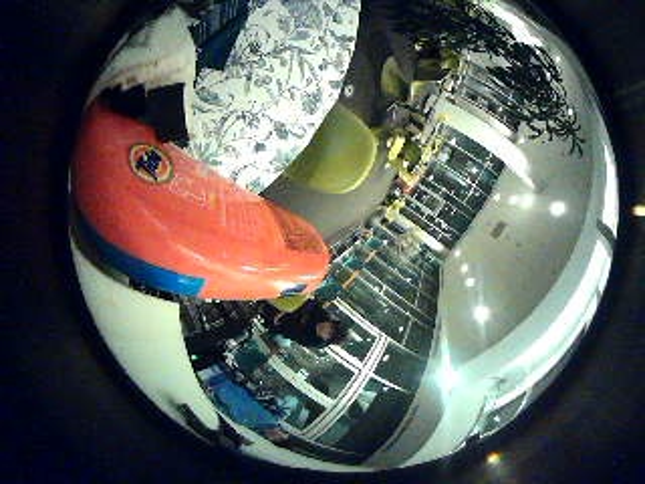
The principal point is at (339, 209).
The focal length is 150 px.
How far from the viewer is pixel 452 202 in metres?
4.969

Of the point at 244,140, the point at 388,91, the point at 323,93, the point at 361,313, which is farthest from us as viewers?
the point at 361,313

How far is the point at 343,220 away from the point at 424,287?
361.1cm

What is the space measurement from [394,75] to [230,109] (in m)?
2.203

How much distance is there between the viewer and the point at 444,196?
5.139m

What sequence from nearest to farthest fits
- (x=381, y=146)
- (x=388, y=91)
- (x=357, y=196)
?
1. (x=388, y=91)
2. (x=381, y=146)
3. (x=357, y=196)

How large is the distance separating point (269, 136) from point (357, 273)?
3688mm

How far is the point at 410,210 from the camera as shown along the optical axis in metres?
5.579

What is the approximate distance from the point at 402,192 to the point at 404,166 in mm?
2125

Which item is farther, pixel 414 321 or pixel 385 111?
pixel 414 321

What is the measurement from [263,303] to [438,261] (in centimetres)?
562.8

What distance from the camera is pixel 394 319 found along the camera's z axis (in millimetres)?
3506

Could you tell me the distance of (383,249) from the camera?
15.800 ft

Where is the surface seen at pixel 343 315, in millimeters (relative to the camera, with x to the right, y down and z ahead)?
(2, 2961, 3362)

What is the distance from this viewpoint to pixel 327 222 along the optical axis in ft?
9.279

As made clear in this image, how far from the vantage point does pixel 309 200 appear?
2.035 metres

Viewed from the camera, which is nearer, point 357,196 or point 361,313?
point 357,196

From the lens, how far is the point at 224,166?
289 mm

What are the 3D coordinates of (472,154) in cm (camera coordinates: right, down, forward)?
(494.2, -181.6, 451.8)

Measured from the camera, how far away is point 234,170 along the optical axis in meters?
0.316

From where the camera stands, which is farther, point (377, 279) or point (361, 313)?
point (377, 279)

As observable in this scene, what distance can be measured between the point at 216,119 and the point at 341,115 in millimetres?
594

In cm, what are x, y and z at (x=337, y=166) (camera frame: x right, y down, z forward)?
(-3.0, -18.2, 76.6)
